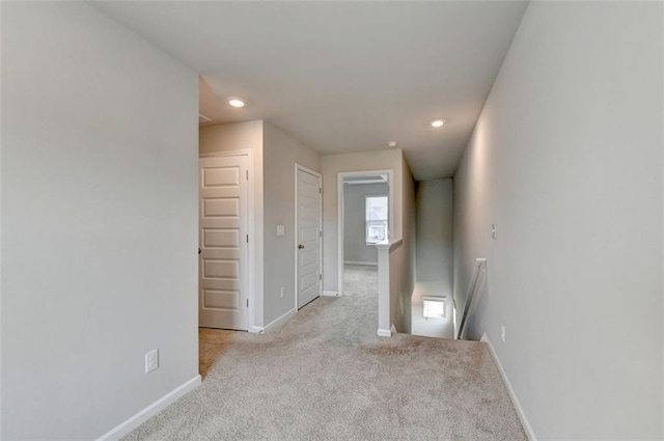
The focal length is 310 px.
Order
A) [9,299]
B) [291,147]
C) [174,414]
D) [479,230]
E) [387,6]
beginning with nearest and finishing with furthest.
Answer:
[9,299]
[387,6]
[174,414]
[479,230]
[291,147]

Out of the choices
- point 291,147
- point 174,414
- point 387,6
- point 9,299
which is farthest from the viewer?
point 291,147

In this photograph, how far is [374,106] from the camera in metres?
2.94

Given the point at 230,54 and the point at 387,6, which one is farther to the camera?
the point at 230,54

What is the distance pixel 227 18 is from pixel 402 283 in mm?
3899

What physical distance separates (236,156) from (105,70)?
5.72 feet

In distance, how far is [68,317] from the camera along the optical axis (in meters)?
1.49

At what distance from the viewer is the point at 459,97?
2.74 metres

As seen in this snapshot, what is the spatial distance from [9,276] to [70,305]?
29 cm

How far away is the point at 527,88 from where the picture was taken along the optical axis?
1.68m

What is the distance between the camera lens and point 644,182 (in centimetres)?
77

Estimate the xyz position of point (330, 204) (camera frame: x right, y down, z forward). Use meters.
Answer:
(-0.02, -0.25, 4.96)

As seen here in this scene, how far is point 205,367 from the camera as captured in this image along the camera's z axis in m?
2.51

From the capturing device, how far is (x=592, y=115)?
3.33ft

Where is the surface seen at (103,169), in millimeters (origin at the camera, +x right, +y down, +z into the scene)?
(-1197, -266, 1630)

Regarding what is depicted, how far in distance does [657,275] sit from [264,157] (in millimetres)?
3099

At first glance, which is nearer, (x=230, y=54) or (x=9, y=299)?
(x=9, y=299)

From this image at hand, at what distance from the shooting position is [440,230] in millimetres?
7781

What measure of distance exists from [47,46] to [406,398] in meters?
2.71

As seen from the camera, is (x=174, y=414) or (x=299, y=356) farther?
(x=299, y=356)

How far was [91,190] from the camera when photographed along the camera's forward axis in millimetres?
1573

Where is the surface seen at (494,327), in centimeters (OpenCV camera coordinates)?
(134, 88, 257)

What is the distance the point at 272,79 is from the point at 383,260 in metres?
1.96
